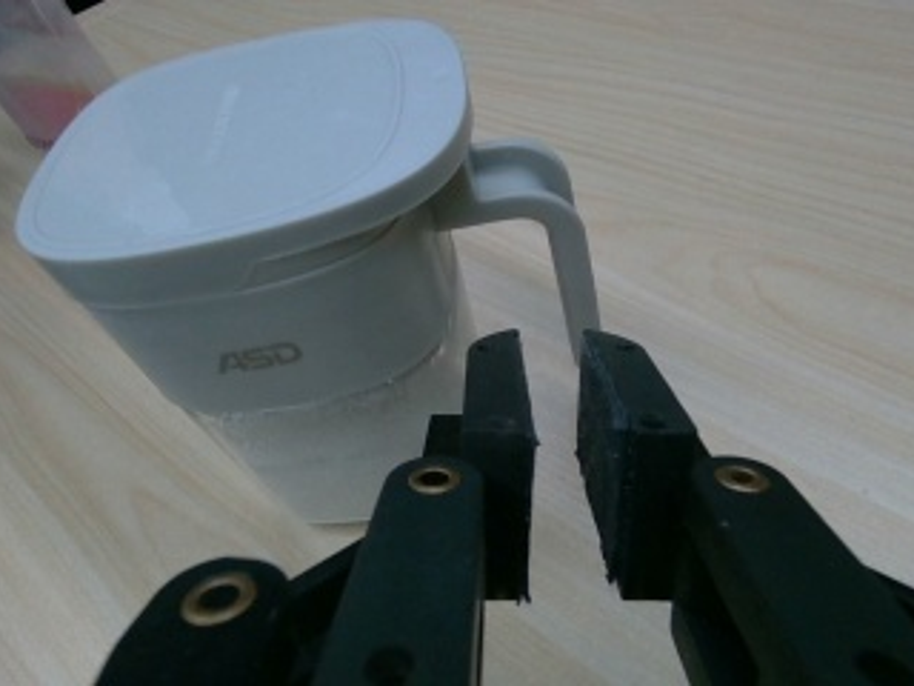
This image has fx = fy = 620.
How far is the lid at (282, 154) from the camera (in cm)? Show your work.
Real size: about 8.4 cm
Edge pixels: (17, 221), (466, 109)
Size in pixels = sqrt((466 - 17)^2 + (221 - 109)^2) = 463 px
Depth = focal length * real size / size in pixels = 620 * 8.4 / 463 = 11.2 cm
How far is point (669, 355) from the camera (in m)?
0.21
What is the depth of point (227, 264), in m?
0.10
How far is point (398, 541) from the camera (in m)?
0.06
